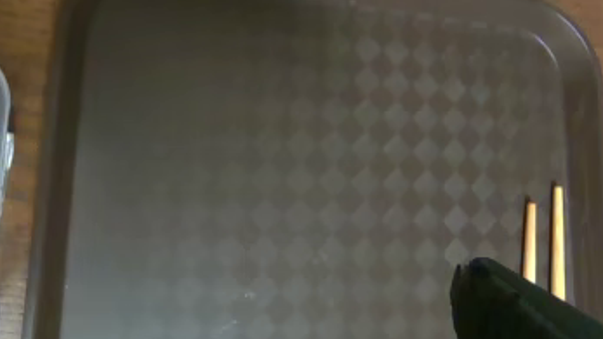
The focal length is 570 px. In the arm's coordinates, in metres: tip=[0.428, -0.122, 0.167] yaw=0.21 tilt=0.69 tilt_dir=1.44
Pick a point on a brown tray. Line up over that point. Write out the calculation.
Brown tray: pixel (317, 117)
Going straight down, the gripper lands at: (124, 230)
Gap right in the picture ≈ 0.094 m
Gap up in the picture ≈ 0.056 m
Picture right, in the arm's axes = (cos(yaw), sin(yaw)) = (cos(0.21), sin(0.21)) = (0.978, 0.208)
Picture up, in the arm's axes = (-sin(yaw), cos(yaw)) = (-0.208, 0.978)
Move = gap right · picture right + gap up · picture up = 0.094 · (0.978, 0.208) + 0.056 · (-0.208, 0.978) = (0.080, 0.074) m
Goal = tip + move = (0.428, -0.122) + (0.080, 0.074) = (0.508, -0.048) m
Length of the move = √(0.080² + 0.074²) = 0.109 m
Lined up to begin with (within 0.02 m)? 0.109 ≥ 0.02, so no
